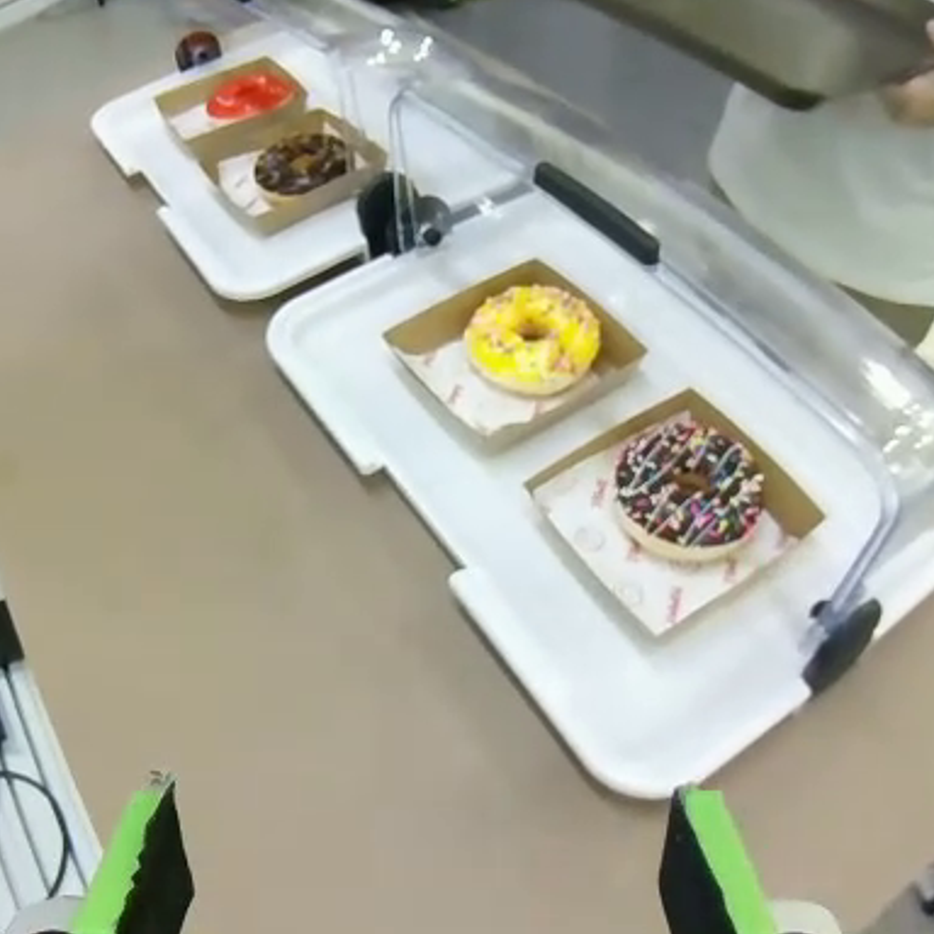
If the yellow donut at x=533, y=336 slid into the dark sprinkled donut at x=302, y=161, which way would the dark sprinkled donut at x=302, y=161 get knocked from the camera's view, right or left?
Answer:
left
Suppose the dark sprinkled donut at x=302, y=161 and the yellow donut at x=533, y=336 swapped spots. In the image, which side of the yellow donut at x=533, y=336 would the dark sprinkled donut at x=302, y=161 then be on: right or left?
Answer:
right
